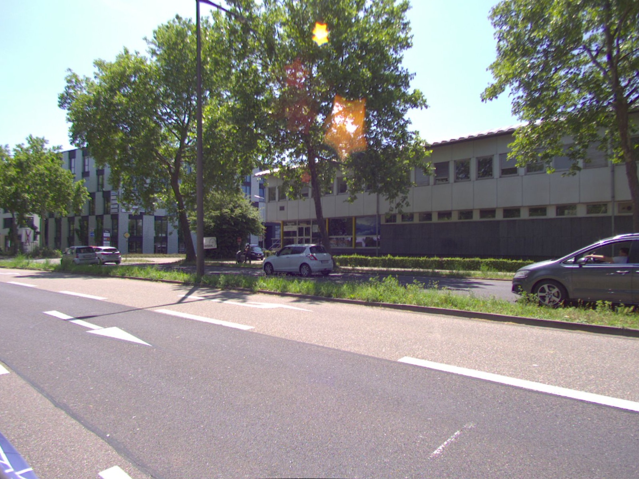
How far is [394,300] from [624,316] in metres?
4.27

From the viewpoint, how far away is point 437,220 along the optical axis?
96.9 ft

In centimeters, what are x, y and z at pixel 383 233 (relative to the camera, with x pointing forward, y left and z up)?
(3239, -516, 44)

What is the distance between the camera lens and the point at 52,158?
168 ft

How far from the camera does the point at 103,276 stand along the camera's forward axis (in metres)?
19.2

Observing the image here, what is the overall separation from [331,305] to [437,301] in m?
2.55

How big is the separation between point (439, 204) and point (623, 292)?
67.7 ft

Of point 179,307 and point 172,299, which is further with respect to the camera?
point 172,299

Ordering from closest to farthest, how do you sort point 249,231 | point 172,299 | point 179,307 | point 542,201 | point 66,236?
point 179,307 → point 172,299 → point 542,201 → point 249,231 → point 66,236

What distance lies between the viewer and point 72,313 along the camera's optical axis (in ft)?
28.7

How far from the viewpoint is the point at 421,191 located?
29.8 meters

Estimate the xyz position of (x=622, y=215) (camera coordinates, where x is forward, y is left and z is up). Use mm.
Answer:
(22504, -16680, 1300)

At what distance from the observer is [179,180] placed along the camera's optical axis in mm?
31502

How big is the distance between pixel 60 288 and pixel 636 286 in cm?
1716

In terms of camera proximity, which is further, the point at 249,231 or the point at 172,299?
the point at 249,231

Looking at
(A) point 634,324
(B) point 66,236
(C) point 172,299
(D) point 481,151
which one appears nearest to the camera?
(A) point 634,324

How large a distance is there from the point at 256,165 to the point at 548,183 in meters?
17.9

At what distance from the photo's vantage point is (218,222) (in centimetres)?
4375

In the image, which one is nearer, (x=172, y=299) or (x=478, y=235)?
(x=172, y=299)

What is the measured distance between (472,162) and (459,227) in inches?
174

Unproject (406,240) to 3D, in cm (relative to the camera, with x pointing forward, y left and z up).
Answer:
(3098, -668, -4)

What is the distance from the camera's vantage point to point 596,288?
29.2 ft

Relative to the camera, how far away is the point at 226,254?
149ft
